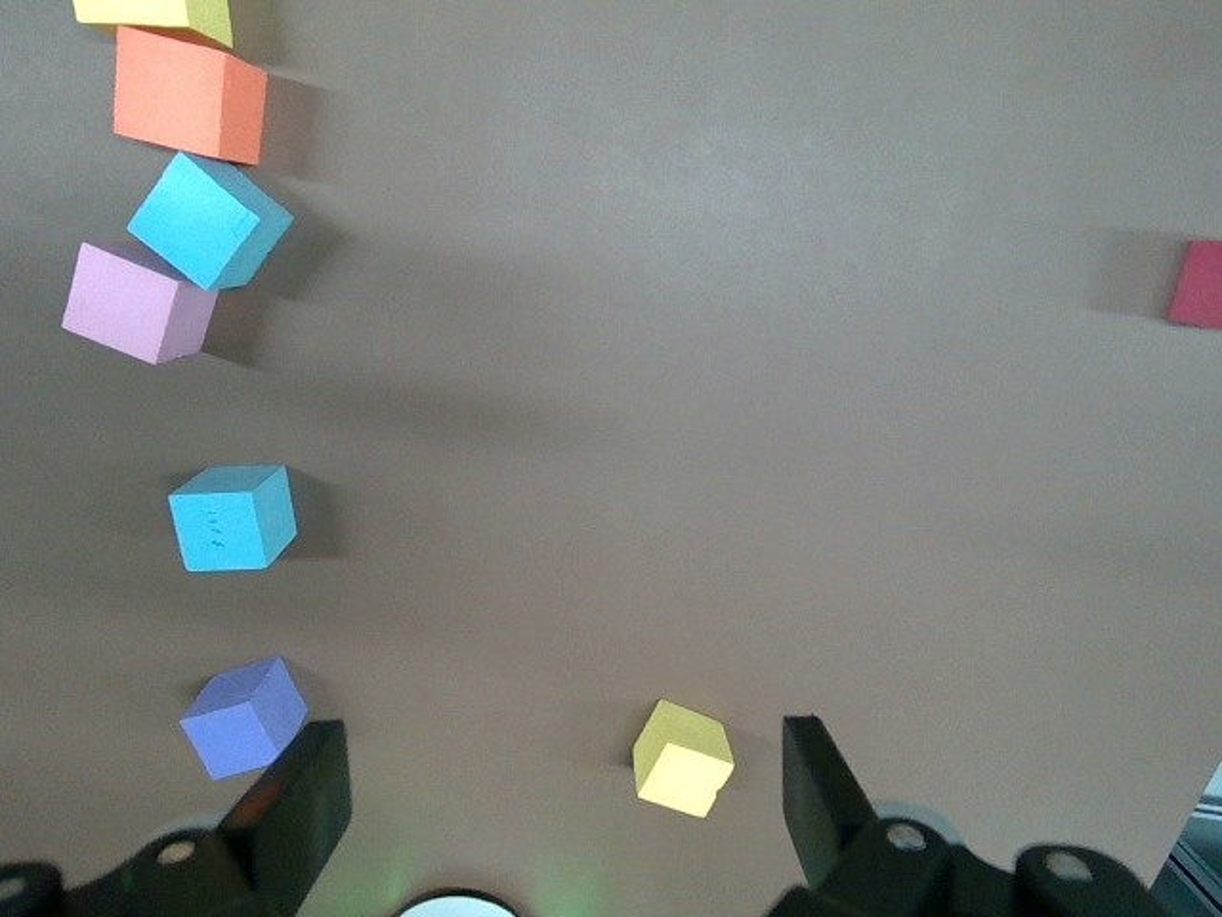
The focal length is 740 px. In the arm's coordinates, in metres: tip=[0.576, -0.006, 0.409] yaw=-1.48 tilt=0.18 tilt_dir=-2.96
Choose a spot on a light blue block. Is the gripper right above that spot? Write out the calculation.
Light blue block: pixel (205, 218)
Going straight down, the gripper lands at: (585, 380)
Gap right in the image ≈ -0.234 m
Gap up in the image ≈ 0.118 m
Image right, in the arm's axes = (cos(yaw), sin(yaw)) = (cos(-1.48), sin(-1.48)) = (0.091, -0.996)
Image up, in the arm's axes = (-sin(yaw), cos(yaw)) = (0.996, 0.091)
Move = gap right × image right + gap up × image up = -0.234 × (0.091, -0.996) + 0.118 × (0.996, 0.091) = (0.096, 0.244) m
Target = tip + move = (0.576, -0.006) + (0.096, 0.244) = (0.672, 0.238) m
Distance to move = √(0.096² + 0.244²) = 0.262 m
Lined up (within 0.02 m)? 0.262 ≥ 0.02, so no
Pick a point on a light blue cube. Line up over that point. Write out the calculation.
Light blue cube: pixel (235, 524)
Going straight down, the gripper lands at: (585, 380)
Gap right in the image ≈ -0.248 m
Gap up in the image ≈ -0.087 m
Image right, in the arm's axes = (cos(yaw), sin(yaw)) = (cos(-1.48), sin(-1.48)) = (0.091, -0.996)
Image up, in the arm's axes = (-sin(yaw), cos(yaw)) = (0.996, 0.091)
Move = gap right × image right + gap up × image up = -0.248 × (0.091, -0.996) + (-0.087) × (0.996, 0.091) = (-0.109, 0.239) m
Target = tip + move = (0.576, -0.006) + (-0.109, 0.239) = (0.467, 0.233) m
Distance to move = √((-0.109)² + 0.239²) = 0.263 m
Lined up already (within 0.02 m)? 0.263 ≥ 0.02, so no
